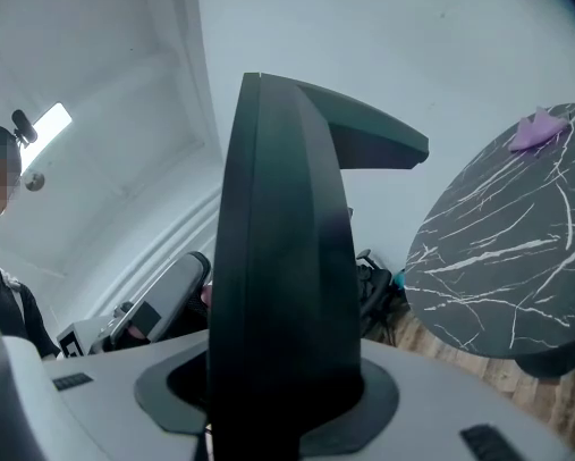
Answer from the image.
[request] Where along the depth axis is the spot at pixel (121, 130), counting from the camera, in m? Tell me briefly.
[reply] Close to 1.16 m.
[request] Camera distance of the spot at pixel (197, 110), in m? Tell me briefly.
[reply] Close to 1.50 m.
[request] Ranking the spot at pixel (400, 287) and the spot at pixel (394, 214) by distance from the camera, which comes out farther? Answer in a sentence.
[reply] It's the spot at pixel (400, 287).
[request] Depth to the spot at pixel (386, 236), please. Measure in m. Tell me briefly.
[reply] Roughly 1.22 m from the viewpoint.
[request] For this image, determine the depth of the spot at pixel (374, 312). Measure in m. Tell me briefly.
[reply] Looks like 1.23 m.
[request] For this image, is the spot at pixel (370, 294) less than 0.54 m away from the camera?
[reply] no
